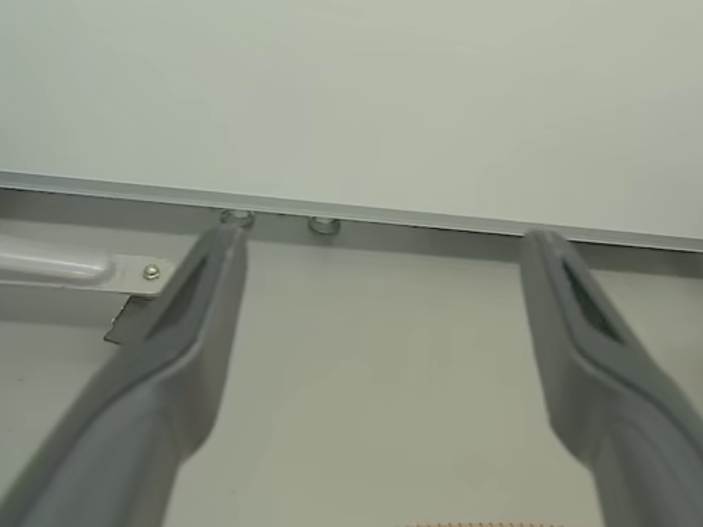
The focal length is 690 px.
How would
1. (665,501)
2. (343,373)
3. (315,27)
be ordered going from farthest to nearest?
1. (343,373)
2. (315,27)
3. (665,501)

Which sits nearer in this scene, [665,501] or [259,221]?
[665,501]

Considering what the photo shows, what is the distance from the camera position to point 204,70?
629mm

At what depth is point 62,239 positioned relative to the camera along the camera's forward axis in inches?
29.57

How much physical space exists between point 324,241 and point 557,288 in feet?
2.42

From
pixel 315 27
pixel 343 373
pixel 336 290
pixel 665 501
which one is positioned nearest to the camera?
pixel 665 501

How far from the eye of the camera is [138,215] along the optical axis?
31.32 inches

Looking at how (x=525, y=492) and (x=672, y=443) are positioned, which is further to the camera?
(x=525, y=492)

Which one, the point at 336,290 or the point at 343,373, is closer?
the point at 343,373

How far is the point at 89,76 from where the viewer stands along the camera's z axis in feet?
2.04

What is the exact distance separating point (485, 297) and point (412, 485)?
0.26 meters

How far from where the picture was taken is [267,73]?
63.5cm

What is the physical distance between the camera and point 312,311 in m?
0.74

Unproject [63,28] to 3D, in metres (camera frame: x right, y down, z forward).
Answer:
(-0.254, -0.208, 0.591)

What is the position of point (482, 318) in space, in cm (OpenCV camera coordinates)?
(14.9, 6.1, 77.2)

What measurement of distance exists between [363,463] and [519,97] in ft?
1.25

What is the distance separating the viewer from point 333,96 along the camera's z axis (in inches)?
25.79

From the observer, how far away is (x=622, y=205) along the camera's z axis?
779mm

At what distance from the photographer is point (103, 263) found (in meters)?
0.62

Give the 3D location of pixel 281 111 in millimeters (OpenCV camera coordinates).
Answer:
(-67, -150, 665)

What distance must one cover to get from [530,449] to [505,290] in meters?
0.21

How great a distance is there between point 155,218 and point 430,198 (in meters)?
0.32

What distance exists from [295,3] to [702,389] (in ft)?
1.94
